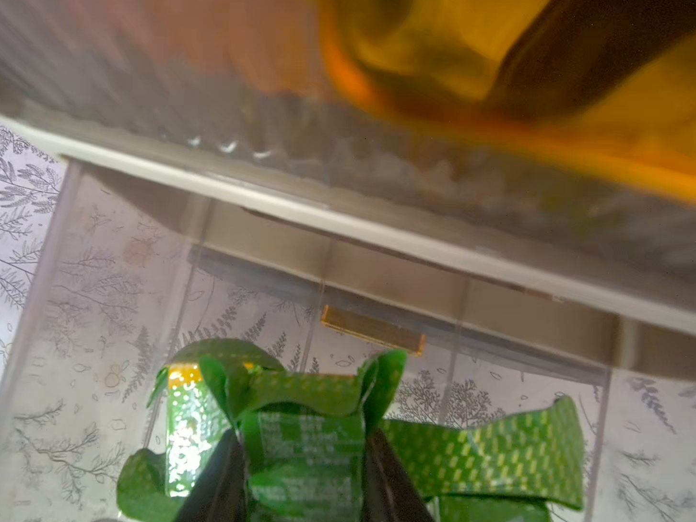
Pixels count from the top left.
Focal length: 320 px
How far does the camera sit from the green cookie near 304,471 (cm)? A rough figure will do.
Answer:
8 cm
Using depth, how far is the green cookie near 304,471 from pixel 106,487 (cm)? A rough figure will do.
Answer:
20 cm
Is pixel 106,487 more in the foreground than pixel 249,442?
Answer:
no
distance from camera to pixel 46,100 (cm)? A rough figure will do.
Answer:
5 cm
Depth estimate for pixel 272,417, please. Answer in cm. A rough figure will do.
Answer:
8 cm
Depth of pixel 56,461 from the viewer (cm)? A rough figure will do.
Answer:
18 cm
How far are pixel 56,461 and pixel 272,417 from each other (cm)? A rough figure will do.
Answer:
22 cm
